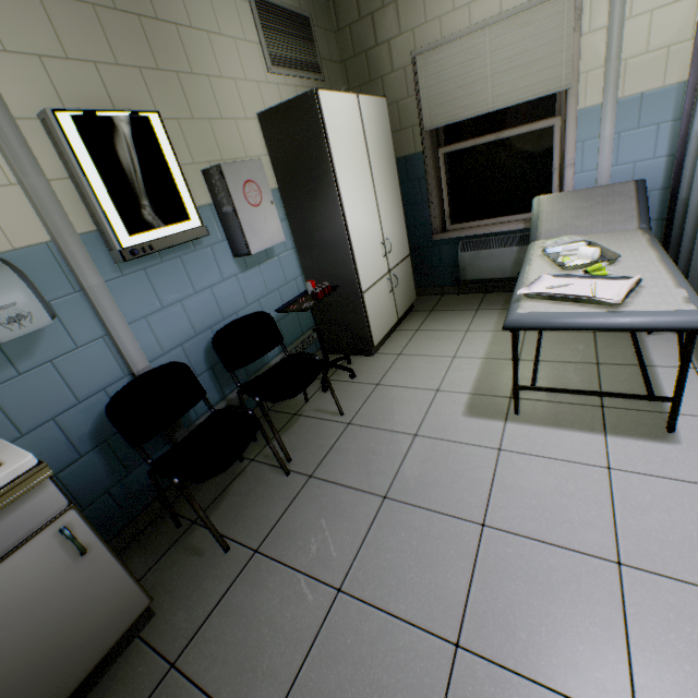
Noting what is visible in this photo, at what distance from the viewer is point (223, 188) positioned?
2293 mm

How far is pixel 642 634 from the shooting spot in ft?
3.80

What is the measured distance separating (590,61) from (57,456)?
14.8 feet

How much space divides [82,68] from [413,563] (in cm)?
285

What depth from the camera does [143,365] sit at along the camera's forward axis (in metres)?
1.99

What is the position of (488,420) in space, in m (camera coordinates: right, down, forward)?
(0.88, 0.45, 2.21)

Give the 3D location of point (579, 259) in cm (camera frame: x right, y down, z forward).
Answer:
(149, -58, 226)

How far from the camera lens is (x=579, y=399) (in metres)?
2.19

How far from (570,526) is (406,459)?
33.3 inches

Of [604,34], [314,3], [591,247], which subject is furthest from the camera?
[314,3]

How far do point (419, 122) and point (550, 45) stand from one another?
118 centimetres

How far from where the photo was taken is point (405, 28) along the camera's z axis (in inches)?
128

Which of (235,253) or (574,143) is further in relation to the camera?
(574,143)

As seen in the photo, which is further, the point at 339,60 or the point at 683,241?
the point at 339,60

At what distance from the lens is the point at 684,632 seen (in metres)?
1.14

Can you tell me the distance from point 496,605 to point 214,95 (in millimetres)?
3256

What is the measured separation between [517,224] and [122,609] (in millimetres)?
4117

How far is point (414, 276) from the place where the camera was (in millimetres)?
4410

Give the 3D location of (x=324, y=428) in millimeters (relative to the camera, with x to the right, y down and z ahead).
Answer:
(-177, 572, 2523)

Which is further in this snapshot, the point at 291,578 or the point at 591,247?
the point at 591,247

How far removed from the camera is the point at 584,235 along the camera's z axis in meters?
2.79

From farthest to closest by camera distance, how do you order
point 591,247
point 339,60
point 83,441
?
point 339,60 → point 591,247 → point 83,441

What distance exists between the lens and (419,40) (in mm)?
3244
